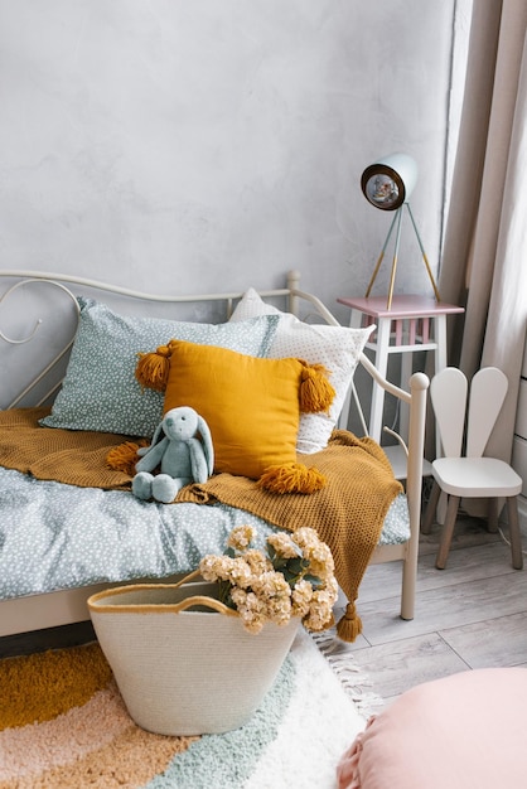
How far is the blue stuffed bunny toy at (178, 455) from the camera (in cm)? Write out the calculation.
Opposite edges: (173, 408), (172, 502)
Real size ≈ 23.2 cm
Apparent size = √((173 - 172)² + (502 - 408)²) = 94 px
Focal length ≈ 730 px
Distance = focal length × real size / apparent size = 730 × 23.2 / 94 = 180.2 cm
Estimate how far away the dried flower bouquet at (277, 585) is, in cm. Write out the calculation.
Opposite edges: (199, 573), (335, 573)
Real size ≈ 27.6 cm
Apparent size = 335 - 199 = 136 px
Distance = focal length × real size / apparent size = 730 × 27.6 / 136 = 148.1 cm
